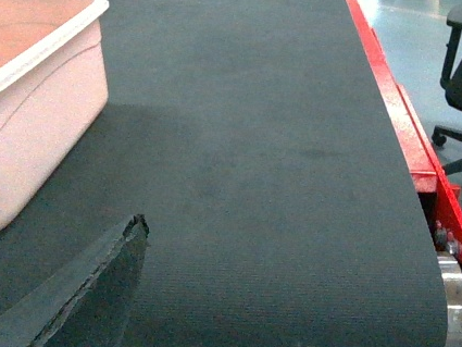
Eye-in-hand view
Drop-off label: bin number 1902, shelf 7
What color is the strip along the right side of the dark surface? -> Red
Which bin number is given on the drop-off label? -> The bin number is 1902.
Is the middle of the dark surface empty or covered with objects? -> It is empty
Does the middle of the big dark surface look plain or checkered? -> Plain
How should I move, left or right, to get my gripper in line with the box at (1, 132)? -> Left
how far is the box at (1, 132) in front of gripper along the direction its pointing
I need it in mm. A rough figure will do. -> 227 mm
